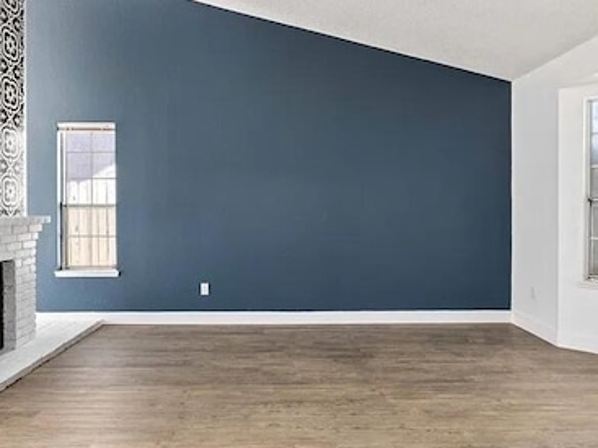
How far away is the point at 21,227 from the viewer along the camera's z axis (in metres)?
5.20

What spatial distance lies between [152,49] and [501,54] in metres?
3.55

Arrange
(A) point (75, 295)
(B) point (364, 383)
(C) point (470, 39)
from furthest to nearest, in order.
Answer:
1. (A) point (75, 295)
2. (C) point (470, 39)
3. (B) point (364, 383)

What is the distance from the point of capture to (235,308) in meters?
6.91

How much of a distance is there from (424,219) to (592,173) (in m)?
1.85

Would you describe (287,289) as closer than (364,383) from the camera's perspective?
No

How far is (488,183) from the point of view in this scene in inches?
275

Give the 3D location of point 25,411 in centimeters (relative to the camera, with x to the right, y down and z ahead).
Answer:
(-162, 111, 384)

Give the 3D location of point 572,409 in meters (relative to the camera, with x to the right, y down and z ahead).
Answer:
(1.62, 1.10, 3.86)

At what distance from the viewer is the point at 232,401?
4.03 m

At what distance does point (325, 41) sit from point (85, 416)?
4666mm

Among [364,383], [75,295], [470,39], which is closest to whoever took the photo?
[364,383]

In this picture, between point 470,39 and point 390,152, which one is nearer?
point 470,39

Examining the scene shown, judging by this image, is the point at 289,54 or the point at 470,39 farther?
the point at 289,54

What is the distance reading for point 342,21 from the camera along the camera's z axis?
20.6 ft

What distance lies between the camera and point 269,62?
6920mm

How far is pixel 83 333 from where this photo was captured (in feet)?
19.9

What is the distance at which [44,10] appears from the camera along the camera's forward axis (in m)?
6.82

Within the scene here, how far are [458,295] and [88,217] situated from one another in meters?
4.06

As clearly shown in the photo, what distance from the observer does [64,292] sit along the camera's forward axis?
688cm

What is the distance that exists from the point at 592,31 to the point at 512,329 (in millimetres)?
2987

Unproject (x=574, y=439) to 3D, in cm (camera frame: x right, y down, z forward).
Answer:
(142, 111, 337)

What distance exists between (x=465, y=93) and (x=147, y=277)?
3.93 metres
